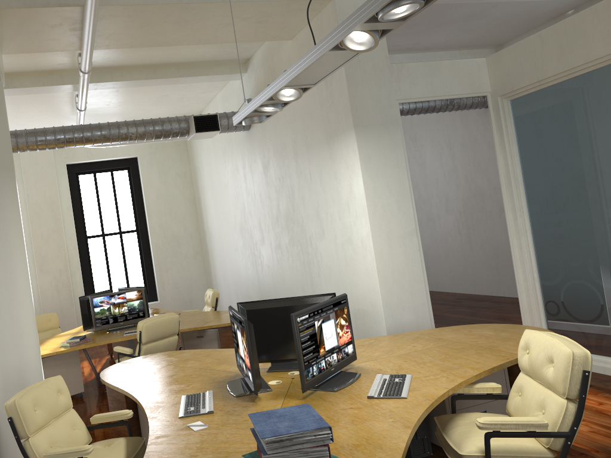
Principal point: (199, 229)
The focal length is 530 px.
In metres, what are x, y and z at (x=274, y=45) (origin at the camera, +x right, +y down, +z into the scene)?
(1.00, -2.44, 7.03)

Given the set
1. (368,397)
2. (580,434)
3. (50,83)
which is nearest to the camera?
(368,397)

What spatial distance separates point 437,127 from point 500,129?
5.37m

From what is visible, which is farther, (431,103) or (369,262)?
(431,103)

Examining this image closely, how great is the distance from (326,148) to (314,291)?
6.30 feet

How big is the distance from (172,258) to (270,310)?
7830 millimetres

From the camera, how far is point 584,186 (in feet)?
16.8

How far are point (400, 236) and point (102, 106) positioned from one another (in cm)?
579

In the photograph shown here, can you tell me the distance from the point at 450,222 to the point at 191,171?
565cm

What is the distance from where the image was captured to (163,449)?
289 cm

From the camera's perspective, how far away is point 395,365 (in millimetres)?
3830

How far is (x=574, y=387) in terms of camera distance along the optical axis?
8.95ft

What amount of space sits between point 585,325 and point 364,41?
4.17 meters

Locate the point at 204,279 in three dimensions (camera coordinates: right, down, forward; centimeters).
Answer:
(12, 115, 1212)

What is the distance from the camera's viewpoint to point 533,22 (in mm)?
8172

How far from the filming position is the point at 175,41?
603 cm

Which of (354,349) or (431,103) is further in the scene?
(431,103)

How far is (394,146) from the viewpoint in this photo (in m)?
5.59

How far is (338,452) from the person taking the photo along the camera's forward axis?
2.53 meters

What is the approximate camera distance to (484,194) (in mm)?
9976

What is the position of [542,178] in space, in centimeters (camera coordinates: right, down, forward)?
(359, -53, 555)

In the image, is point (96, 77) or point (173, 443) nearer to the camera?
point (173, 443)

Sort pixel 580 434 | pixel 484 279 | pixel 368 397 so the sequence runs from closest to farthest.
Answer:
pixel 368 397 < pixel 580 434 < pixel 484 279
